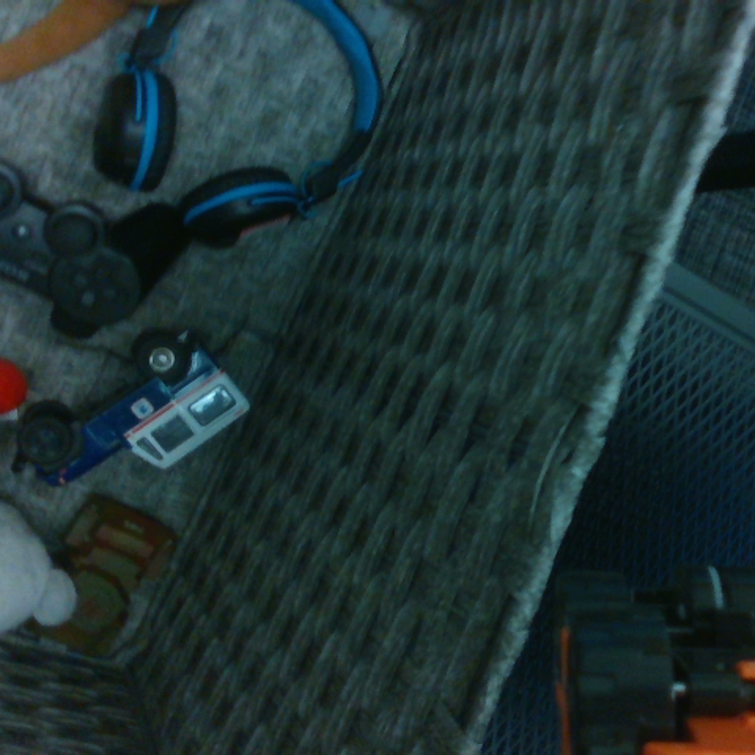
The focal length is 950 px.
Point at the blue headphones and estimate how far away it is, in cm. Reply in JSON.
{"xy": [241, 200], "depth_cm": 54.0}
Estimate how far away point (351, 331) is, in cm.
51.0
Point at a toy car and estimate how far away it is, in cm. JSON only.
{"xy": [189, 401], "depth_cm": 53.5}
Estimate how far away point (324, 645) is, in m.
0.40
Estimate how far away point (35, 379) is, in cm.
54.6
